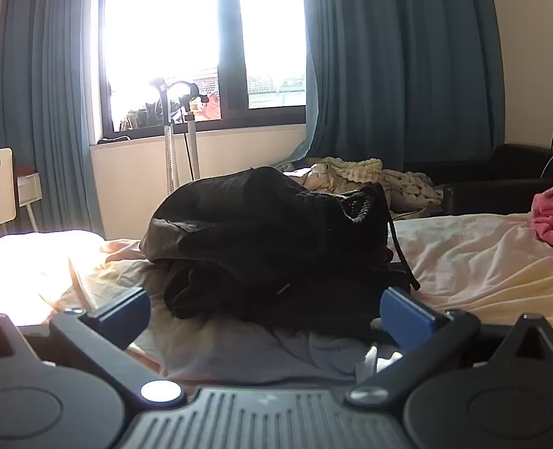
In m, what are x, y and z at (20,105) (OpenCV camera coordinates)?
(-1.566, -0.711, 1.663)

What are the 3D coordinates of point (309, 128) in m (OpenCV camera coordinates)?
(0.161, -0.465, 1.678)

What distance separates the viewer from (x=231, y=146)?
72.40 inches

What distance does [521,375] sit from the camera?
0.177ft

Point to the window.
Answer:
(187, 24)

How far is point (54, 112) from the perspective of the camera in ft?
5.51

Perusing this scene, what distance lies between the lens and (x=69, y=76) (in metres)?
1.63

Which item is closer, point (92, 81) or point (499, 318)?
point (499, 318)

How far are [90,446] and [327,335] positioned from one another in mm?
394

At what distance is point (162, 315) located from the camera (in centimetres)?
46.8

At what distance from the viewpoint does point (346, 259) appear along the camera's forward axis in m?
0.49

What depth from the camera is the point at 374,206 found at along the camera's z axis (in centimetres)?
53.3

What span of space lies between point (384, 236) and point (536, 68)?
160.2 centimetres

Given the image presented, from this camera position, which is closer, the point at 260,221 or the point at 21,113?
the point at 260,221

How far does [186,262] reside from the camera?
0.47 metres

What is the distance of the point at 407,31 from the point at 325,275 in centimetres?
166.4

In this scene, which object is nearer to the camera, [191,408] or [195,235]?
[191,408]

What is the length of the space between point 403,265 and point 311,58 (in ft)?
4.49
